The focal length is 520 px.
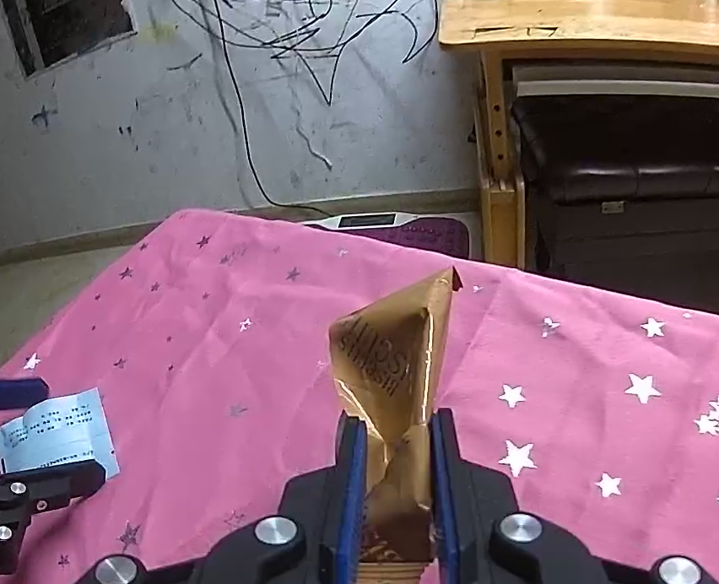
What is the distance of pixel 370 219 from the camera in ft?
5.154

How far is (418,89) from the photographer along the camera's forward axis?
1451 mm

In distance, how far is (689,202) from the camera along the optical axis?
879 mm

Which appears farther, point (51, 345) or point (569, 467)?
point (51, 345)

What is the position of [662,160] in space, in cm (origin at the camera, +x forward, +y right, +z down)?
(86.6, 58.7, -26.2)

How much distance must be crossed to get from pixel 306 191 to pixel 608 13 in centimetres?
116.4

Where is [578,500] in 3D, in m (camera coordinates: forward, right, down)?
(0.167, 0.080, 0.077)

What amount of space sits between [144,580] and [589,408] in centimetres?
18.3

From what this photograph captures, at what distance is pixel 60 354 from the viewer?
29.7 centimetres

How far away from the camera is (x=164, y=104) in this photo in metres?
1.603

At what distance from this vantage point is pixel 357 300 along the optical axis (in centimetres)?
27.9

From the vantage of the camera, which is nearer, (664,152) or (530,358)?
(530,358)

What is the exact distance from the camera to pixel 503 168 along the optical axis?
3.108ft

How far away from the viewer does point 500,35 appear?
73.7 centimetres

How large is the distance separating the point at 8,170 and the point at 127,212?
2.197 feet

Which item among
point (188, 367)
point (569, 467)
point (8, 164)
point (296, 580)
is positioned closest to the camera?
point (296, 580)

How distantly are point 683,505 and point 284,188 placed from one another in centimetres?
171.4

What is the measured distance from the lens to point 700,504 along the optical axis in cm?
15.0

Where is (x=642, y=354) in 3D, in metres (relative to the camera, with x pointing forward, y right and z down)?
(0.210, 0.129, 0.028)

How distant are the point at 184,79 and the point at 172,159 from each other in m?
0.314

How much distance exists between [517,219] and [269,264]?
0.729m

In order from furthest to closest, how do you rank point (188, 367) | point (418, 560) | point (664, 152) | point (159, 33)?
point (159, 33), point (664, 152), point (188, 367), point (418, 560)
